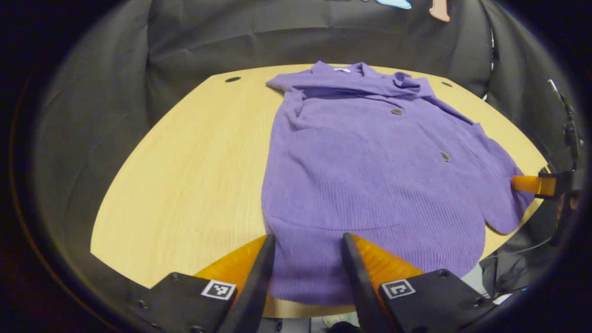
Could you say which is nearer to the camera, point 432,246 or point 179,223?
point 432,246

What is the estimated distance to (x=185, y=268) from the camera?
0.125 m

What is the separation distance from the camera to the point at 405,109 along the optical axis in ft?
0.953

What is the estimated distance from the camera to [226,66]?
0.698 meters

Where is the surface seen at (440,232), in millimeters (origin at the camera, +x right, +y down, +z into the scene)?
(133, 72, 123)

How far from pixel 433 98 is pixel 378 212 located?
0.380 metres

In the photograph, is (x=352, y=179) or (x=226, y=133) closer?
(x=352, y=179)

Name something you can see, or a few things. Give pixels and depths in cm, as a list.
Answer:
- wooden table (189,181): 21.3 cm
- purple buttoned garment (367,175): 18.7 cm

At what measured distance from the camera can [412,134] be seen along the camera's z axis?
0.240 m

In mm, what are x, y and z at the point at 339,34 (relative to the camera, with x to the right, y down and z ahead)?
(170, -626, 570)

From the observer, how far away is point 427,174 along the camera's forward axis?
18.0cm

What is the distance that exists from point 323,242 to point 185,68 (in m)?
1.021

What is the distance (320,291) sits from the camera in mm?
108

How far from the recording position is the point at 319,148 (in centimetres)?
22.2

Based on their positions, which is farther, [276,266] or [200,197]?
[200,197]

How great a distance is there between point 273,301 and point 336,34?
2.939ft

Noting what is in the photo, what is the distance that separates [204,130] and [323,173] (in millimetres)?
242

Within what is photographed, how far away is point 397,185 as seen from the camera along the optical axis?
0.173m
